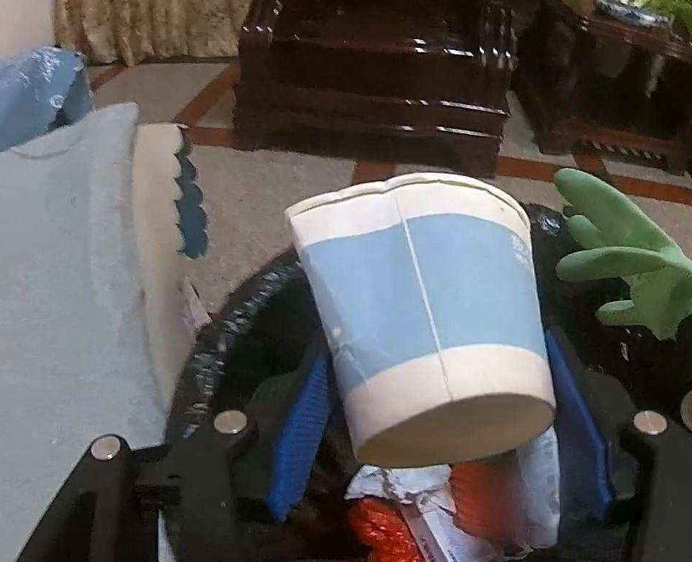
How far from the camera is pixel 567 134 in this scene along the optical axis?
1286mm

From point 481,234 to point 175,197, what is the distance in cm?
37.7

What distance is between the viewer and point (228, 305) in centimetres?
23.6

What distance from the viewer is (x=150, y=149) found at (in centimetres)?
42.3

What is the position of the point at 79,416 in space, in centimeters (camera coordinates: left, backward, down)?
(15.2, -20.8, 7.7)

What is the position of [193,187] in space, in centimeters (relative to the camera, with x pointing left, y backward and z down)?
(19.7, -53.4, -11.2)

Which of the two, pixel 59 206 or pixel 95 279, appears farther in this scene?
pixel 59 206

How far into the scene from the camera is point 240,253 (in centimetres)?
103.9

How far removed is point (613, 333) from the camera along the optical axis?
0.891 feet

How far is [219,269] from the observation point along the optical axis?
1.005 meters

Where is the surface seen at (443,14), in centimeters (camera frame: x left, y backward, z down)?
(-31.3, -135.2, -94.7)

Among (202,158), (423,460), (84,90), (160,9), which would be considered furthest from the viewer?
(160,9)

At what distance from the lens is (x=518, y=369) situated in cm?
9.0

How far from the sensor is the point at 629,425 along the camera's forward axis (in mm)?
67

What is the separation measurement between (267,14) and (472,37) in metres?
0.588

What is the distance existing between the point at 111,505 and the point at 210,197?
3.933 feet

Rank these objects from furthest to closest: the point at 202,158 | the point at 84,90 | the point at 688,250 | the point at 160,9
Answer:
the point at 160,9
the point at 202,158
the point at 688,250
the point at 84,90

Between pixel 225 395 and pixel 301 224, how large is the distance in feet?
0.408

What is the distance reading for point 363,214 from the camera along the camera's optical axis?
117 millimetres

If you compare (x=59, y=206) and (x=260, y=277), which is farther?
(x=59, y=206)

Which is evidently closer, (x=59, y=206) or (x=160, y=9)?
(x=59, y=206)

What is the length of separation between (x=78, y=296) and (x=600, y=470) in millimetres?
288

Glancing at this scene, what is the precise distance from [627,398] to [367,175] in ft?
3.942
